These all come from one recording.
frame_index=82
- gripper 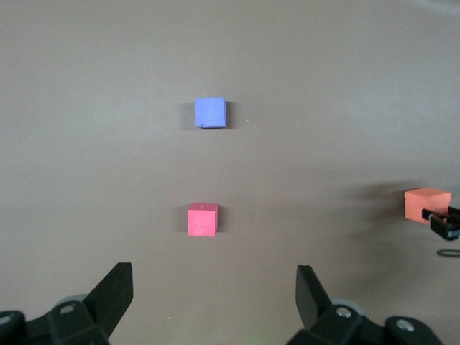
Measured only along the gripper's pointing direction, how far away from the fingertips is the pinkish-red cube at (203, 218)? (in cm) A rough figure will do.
44 cm
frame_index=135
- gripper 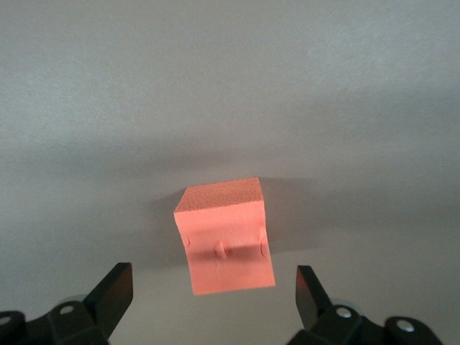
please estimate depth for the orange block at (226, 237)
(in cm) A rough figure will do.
17 cm
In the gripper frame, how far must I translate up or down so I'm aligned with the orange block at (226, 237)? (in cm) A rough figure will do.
2 cm up
